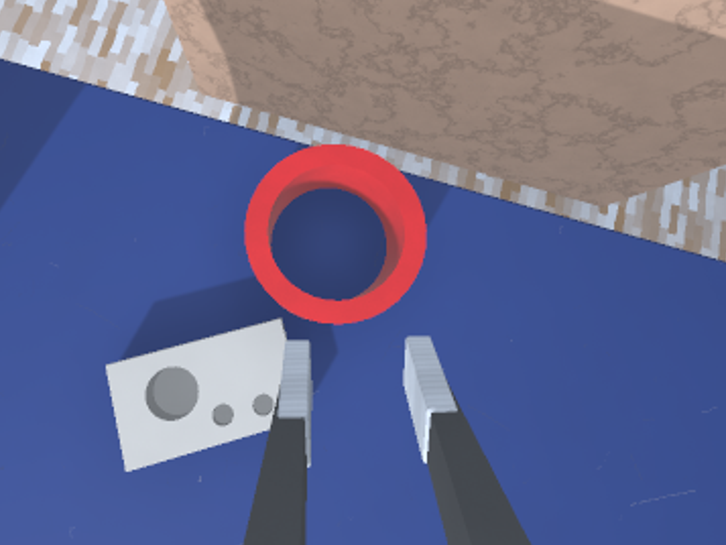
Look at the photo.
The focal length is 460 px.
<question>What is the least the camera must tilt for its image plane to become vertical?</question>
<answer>80 deg</answer>
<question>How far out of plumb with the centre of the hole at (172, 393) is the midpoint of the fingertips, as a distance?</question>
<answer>0.09 m</answer>
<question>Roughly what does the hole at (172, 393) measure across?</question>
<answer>0.03 m</answer>
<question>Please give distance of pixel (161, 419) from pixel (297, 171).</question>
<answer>0.16 m</answer>
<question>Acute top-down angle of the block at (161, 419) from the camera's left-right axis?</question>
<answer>15 deg</answer>
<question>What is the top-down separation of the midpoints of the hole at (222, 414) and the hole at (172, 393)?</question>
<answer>0.03 m</answer>
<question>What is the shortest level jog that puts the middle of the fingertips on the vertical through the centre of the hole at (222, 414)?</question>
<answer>0.07 m</answer>
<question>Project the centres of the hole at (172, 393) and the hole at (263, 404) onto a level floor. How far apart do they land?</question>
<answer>0.05 m</answer>
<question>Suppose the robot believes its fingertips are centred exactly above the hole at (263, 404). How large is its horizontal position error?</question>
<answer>0.05 m</answer>
